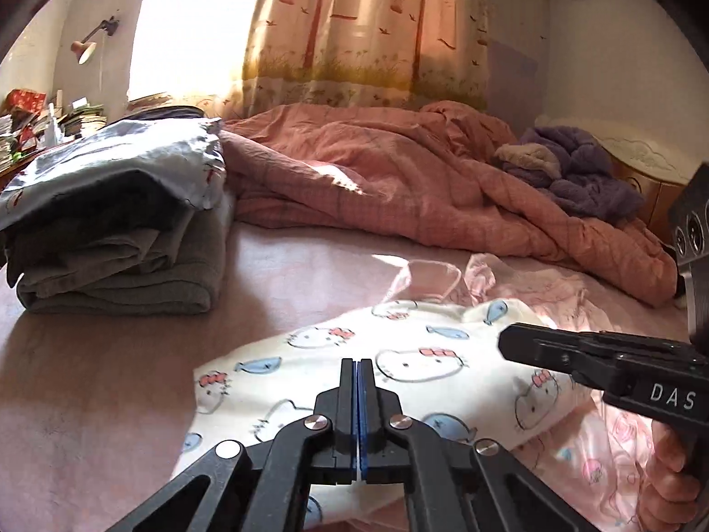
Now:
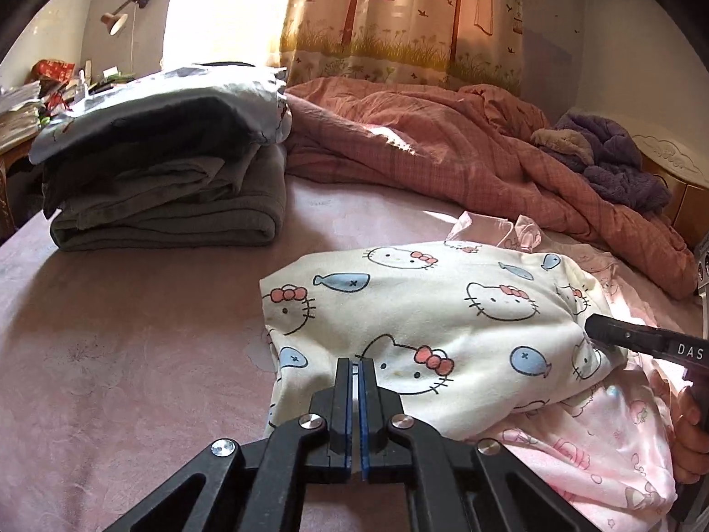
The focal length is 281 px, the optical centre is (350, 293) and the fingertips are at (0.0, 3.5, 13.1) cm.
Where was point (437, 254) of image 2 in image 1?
[357, 326]
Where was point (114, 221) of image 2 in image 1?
[69, 291]
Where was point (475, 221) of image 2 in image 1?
[419, 271]
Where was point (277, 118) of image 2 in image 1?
[203, 184]
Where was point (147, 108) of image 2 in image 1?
[81, 183]
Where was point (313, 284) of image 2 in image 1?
[234, 370]
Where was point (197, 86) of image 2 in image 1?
[125, 155]
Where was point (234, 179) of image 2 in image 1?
[168, 250]
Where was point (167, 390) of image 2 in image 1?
[123, 466]
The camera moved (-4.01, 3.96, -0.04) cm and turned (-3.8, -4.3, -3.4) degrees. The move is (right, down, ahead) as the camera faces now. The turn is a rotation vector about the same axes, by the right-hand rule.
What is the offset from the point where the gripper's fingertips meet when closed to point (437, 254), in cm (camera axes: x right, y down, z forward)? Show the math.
In image 1: (357, 326)
Lens distortion: small
With the camera's turn undone = (357, 326) rotated by (3.8, 4.3, 3.4) degrees = (377, 308)
Disparity in x = 377 − 437 = -60 px
Pixels from centre = 377 − 350 = 27 px
Depth = (focal length × move right − pixels from centre × move ahead) / disparity = (281 × (-4.01) − 27 × (-0.04)) / (-60) = (-1126.81 − (-1.08)) / (-60) = -1125.73 / (-60) = 18.8 cm
Right of the camera ≈ 6.0 cm
Down from the camera ≈ -2.8 cm
From the fingertips = (right, down, depth) − fingertips = (6.0, -2.8, 18.8) − (0.0, 3.5, 13.1) = (6.0, -6.3, 5.7) cm
Between the fingers? no
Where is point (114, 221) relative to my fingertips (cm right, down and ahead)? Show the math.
In image 1: (69, 291)
Lens distortion: too large to triangulate
Depth ≈ 20.0 cm
Right of the camera ≈ -23.7 cm
Down from the camera ≈ -7.2 cm
From the fingertips = (right, down, depth) − fingertips = (-23.7, -7.2, 20.0) − (0.0, 3.5, 13.1) = (-23.7, -10.7, 6.9) cm
Between the fingers? no
